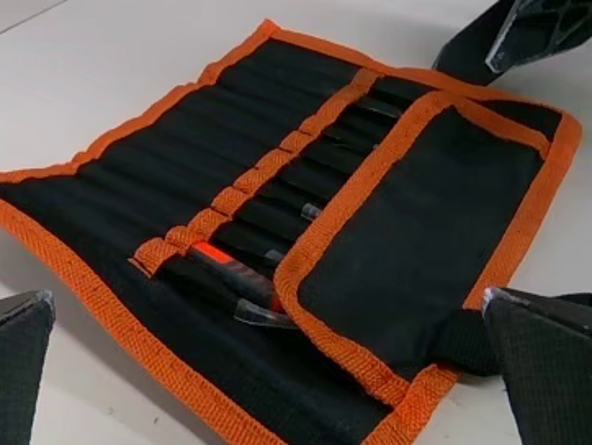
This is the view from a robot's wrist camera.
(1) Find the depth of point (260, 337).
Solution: 18.1 centimetres.
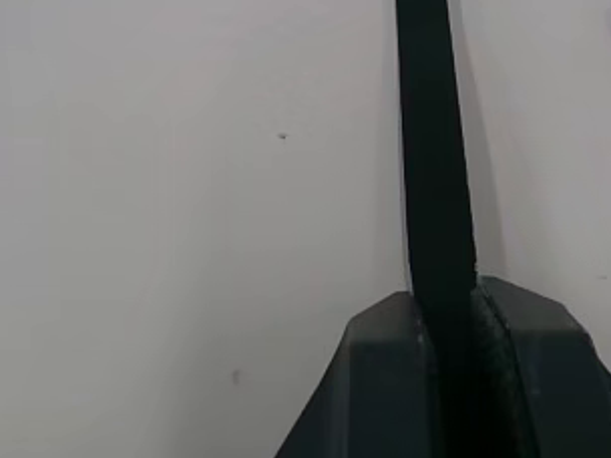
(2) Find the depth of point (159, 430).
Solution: 9.5 centimetres.
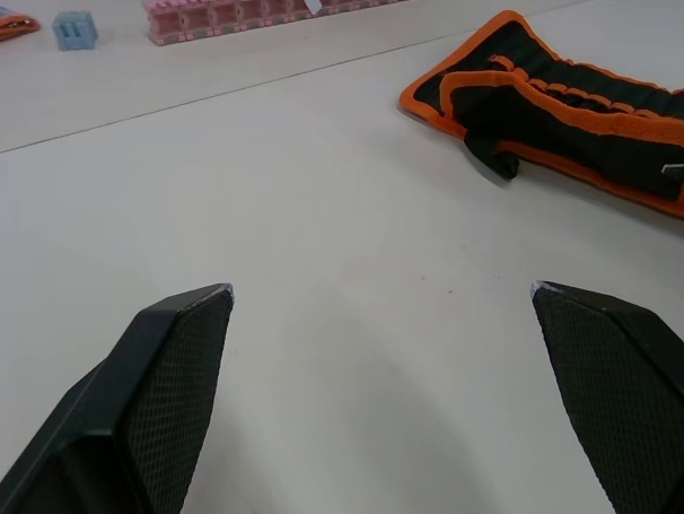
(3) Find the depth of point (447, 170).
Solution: 22.9 centimetres.
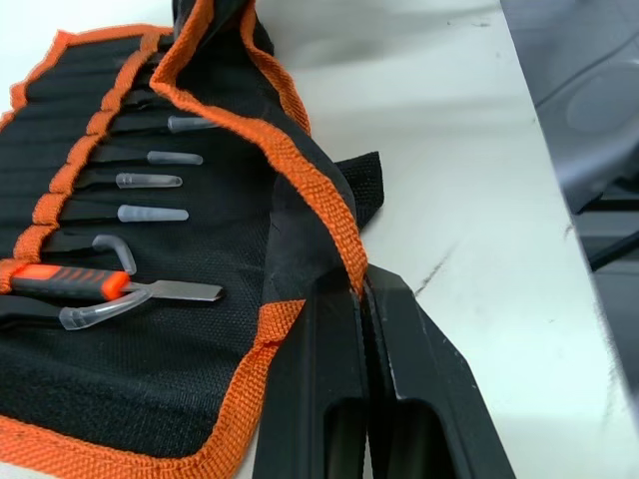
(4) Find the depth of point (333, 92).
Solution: 17.3 centimetres.
